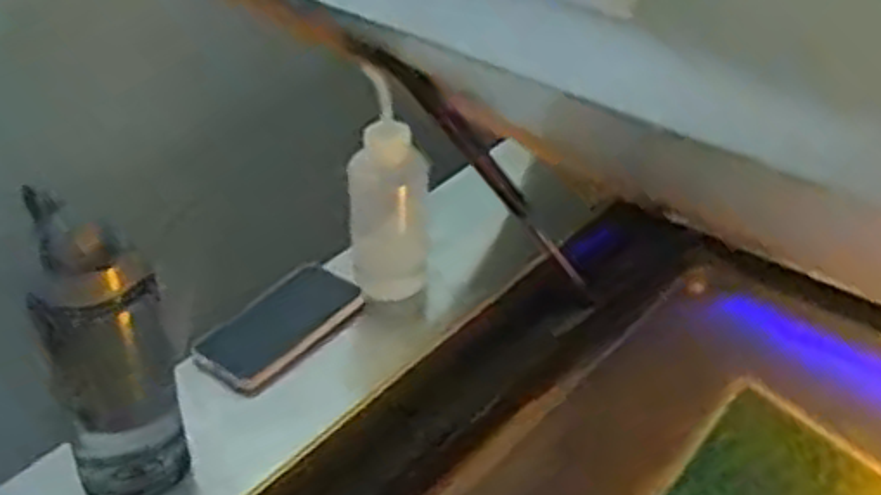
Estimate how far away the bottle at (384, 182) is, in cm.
96.6
